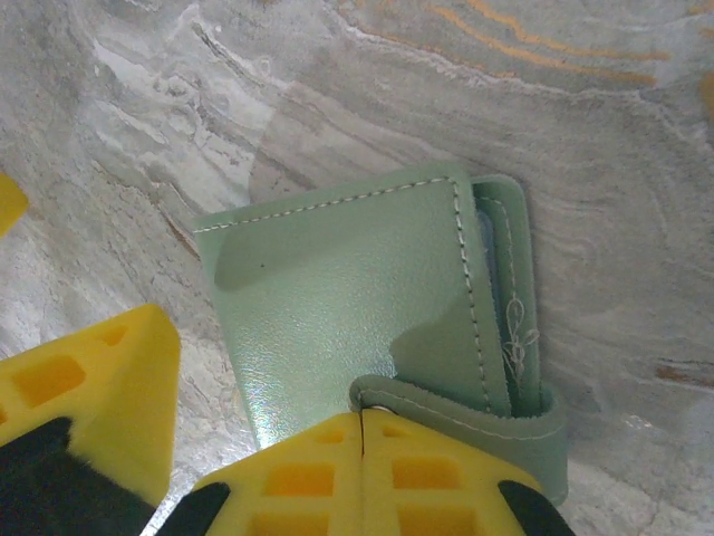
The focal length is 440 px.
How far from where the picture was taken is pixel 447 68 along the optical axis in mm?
84

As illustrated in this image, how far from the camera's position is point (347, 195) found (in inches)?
3.47

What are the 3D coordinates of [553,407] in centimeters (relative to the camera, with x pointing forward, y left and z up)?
(8.1, -3.6, -2.6)

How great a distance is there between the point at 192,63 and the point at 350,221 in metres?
0.067

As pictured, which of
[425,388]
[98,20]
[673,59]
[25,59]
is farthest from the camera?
[25,59]

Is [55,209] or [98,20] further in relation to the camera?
[55,209]

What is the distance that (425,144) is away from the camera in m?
0.090

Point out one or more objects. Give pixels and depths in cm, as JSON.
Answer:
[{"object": "card holder", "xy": [346, 290], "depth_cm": 9.3}]

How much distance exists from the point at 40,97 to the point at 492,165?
160 mm

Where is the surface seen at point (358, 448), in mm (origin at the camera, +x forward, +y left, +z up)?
(74, 0, -31)

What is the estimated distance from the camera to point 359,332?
9.4 centimetres

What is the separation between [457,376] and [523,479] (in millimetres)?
26

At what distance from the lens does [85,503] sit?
0.076m

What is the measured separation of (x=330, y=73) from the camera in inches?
3.78

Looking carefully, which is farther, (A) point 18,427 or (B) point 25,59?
(B) point 25,59

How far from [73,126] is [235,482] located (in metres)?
0.141

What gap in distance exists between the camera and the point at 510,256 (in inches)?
3.28

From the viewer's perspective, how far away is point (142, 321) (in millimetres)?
97
